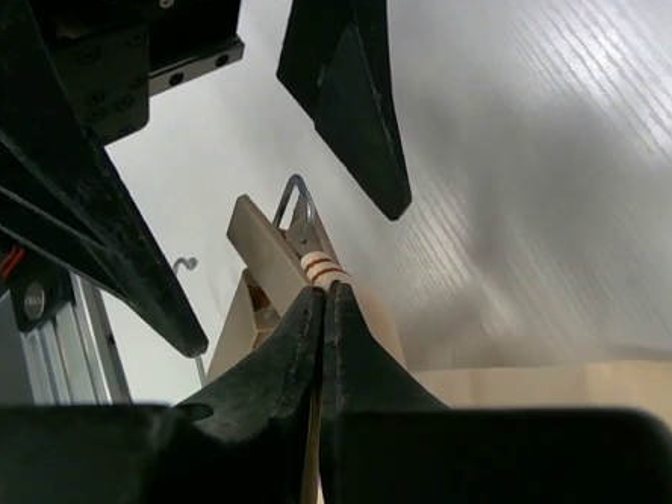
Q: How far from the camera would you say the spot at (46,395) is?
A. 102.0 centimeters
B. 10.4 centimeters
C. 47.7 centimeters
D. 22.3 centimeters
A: C
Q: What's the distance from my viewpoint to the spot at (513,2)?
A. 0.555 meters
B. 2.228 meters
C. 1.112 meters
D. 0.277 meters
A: D
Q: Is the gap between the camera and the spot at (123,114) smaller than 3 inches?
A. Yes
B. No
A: B
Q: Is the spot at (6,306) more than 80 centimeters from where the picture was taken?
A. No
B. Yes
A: A
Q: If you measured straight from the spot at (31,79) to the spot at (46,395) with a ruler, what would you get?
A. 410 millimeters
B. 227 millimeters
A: A
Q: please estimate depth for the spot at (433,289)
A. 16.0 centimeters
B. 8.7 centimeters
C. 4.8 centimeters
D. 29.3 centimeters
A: D
